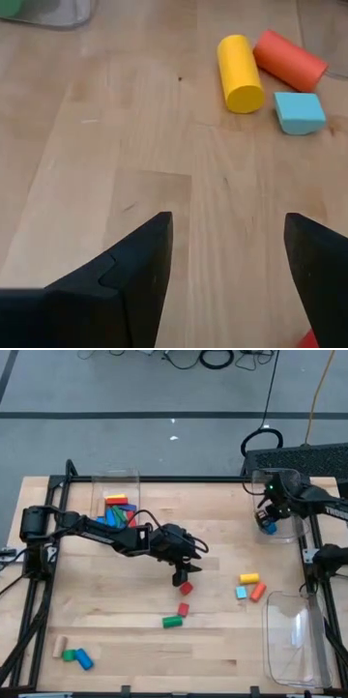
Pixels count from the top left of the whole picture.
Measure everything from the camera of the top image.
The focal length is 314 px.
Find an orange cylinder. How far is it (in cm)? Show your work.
Location: (289, 58)
Endpoints: (257, 43), (319, 81)
Size in the image = sqrt((319 - 257)**2 + (81 - 43)**2) = 73 px
Real size ~ 6.1 cm
Distance = focal length * real size / size in the image = 314 * 6.1 / 73 = 26.2 cm
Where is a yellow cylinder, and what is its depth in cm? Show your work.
Location: (239, 71)
Endpoints: (220, 78), (257, 71)
Size in the image = sqrt((257 - 220)**2 + (78 - 71)**2) = 38 px
Real size ~ 2.8 cm
Distance = focal length * real size / size in the image = 314 * 2.8 / 38 = 23.1 cm
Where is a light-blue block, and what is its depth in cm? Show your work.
Location: (298, 110)
Endpoints: (276, 112), (324, 112)
Size in the image = 324 - 276 = 48 px
Real size ~ 3.7 cm
Distance = focal length * real size / size in the image = 314 * 3.7 / 48 = 24.2 cm
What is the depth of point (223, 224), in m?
0.192
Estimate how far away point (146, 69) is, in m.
0.253
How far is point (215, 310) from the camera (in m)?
0.164
